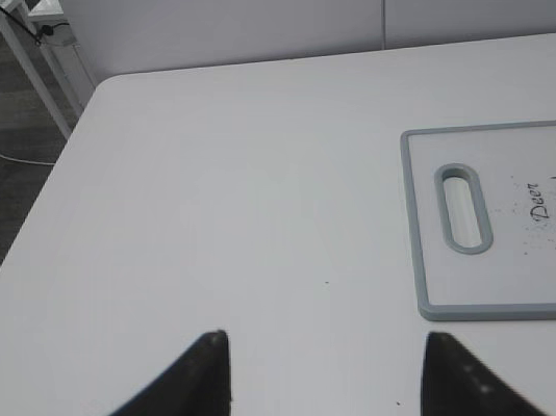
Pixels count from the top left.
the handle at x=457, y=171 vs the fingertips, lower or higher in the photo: higher
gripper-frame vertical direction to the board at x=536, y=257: down
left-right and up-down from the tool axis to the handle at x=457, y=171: right: 0.131 m, down: 0.043 m
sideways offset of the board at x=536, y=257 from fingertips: right: 0.174 m
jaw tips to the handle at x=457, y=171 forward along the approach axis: 0.382 m
